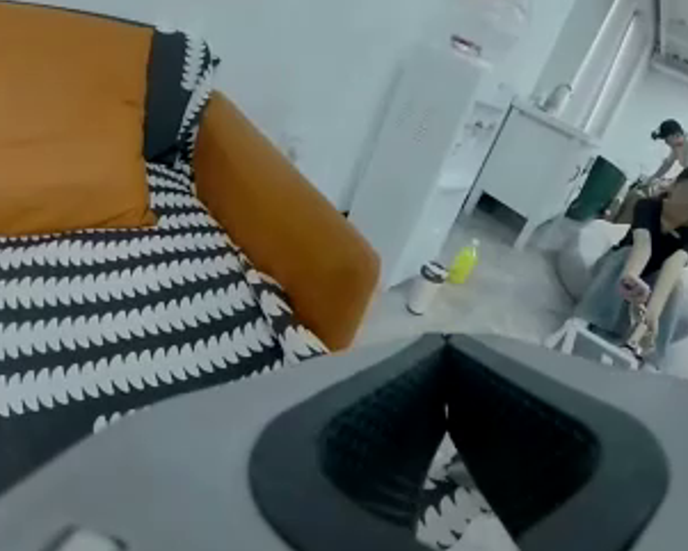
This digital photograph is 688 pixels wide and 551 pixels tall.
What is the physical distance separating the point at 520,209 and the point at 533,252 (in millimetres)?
285

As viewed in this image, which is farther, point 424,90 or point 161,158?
point 424,90

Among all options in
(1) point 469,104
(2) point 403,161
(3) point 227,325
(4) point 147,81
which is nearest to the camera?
(3) point 227,325

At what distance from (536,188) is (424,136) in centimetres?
116.8

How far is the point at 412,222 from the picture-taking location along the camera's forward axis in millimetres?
1158

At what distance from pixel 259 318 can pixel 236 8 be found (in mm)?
738

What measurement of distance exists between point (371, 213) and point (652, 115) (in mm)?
5171

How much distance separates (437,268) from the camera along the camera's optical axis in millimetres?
1195

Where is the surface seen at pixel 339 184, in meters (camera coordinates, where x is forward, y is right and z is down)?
(1.331, -0.026, -0.349)

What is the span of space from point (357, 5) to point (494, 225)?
1.67 meters

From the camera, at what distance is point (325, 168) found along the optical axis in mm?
1236

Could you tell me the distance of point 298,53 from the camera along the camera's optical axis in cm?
87.8

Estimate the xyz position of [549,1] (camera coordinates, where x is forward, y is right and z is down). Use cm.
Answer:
(128.1, 110.4, -151.6)

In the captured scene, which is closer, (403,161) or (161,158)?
(161,158)

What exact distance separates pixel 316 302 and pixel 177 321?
0.19m

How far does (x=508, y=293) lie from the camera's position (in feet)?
4.81

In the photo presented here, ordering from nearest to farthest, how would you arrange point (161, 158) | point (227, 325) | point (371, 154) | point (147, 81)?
point (227, 325)
point (147, 81)
point (161, 158)
point (371, 154)

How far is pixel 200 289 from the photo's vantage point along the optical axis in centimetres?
53.1

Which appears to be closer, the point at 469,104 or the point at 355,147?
the point at 469,104

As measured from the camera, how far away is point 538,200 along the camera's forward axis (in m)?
1.80

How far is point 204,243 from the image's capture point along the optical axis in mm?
615

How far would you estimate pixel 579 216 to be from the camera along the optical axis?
268.4 cm

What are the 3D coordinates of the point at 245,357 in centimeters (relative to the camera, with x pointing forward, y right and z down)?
(46.7, -12.5, 10.6)
